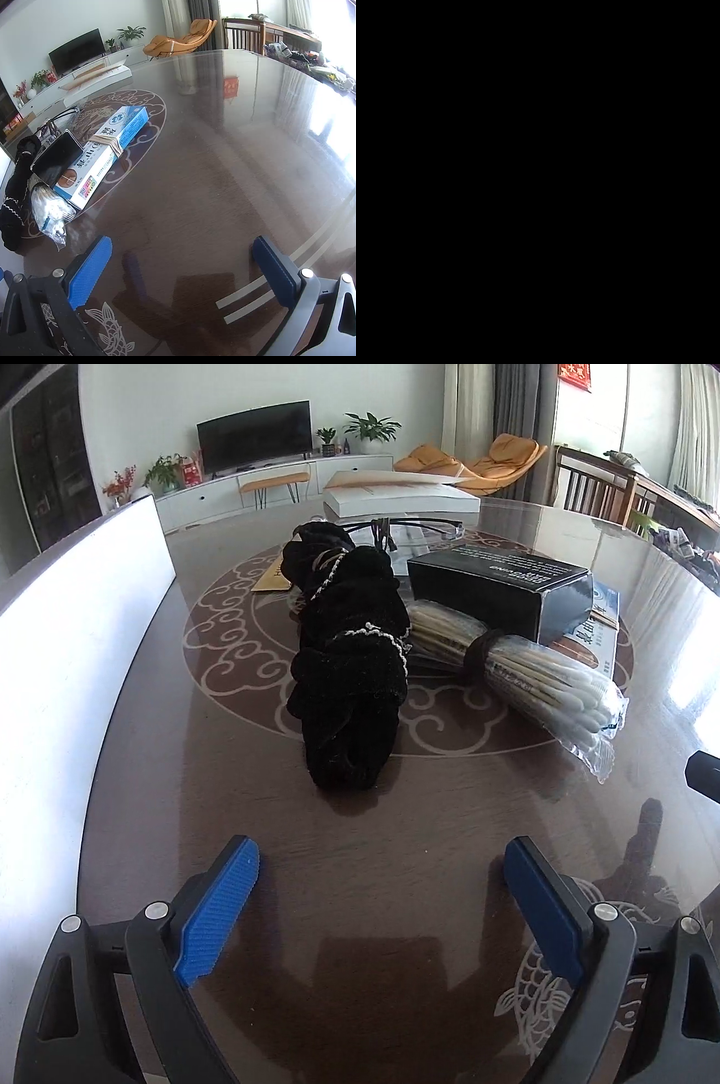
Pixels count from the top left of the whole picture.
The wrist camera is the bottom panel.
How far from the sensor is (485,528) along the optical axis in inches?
14.33

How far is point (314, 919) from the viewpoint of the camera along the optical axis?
0.344 ft

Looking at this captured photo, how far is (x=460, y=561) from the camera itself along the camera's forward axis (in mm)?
182

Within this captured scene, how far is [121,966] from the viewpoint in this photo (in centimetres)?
5.1

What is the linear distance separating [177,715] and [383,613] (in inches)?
4.86

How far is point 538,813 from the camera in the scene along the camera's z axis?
4.92 inches

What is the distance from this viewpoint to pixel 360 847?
0.400 feet

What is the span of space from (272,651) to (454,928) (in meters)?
0.18

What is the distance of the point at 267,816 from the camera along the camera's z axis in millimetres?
132

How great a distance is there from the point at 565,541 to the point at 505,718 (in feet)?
1.27

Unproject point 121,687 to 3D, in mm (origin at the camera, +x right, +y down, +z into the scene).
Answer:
(-164, -28, 192)

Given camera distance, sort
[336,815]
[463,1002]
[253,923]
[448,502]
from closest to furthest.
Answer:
[463,1002]
[253,923]
[336,815]
[448,502]

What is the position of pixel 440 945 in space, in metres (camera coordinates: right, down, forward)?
(0.027, 0.075, 0.096)

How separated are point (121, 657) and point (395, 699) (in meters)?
0.20

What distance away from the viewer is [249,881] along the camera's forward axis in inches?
4.16

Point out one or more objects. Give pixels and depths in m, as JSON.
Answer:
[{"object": "black cloth roll", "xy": [351, 663], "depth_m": 0.127}, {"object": "swab pack", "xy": [530, 685], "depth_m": 0.137}, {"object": "bench", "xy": [274, 482], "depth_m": 1.998}, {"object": "black box", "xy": [503, 584], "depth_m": 0.147}]

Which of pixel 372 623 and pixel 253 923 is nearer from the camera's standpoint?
pixel 253 923

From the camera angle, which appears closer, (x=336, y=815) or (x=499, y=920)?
(x=499, y=920)
